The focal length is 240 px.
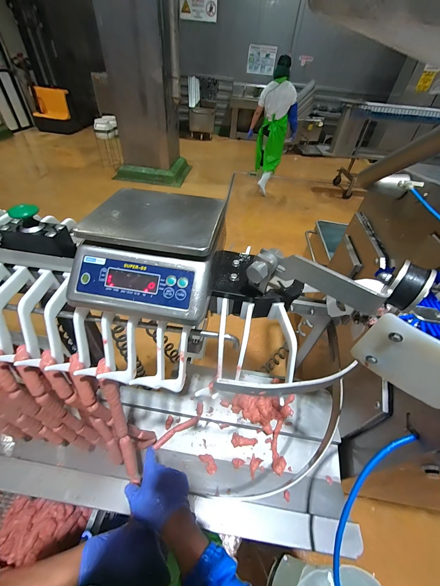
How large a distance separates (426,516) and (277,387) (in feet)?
4.980

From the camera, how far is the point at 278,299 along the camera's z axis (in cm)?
45.8

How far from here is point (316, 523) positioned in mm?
669

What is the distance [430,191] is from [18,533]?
1.624 m

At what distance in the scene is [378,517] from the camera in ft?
3.921

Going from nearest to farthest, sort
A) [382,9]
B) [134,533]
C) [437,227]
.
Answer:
1. [382,9]
2. [134,533]
3. [437,227]

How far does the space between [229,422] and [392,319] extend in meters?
0.705

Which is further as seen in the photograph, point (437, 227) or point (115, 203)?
point (437, 227)

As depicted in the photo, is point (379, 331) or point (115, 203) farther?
point (115, 203)

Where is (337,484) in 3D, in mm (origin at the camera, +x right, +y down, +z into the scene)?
(392, 643, 796)

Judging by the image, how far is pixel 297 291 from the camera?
462mm

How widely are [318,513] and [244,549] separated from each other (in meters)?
0.584

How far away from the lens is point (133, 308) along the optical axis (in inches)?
14.68

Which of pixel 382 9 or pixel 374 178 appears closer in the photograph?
pixel 382 9

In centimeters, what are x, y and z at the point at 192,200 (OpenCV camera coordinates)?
(-5.4, -18.2, 46.8)

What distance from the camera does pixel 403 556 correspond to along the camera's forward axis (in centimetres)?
110.0

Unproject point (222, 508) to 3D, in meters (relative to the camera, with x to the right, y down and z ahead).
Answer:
(0.008, 0.626, 0.691)

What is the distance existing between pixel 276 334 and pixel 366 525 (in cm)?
110.1

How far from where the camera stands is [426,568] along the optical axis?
1061mm

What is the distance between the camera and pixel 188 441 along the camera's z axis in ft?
2.716

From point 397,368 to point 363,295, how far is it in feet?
0.424

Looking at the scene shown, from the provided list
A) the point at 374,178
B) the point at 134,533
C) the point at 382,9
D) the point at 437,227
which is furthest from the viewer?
the point at 374,178

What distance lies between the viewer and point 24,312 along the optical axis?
423 mm
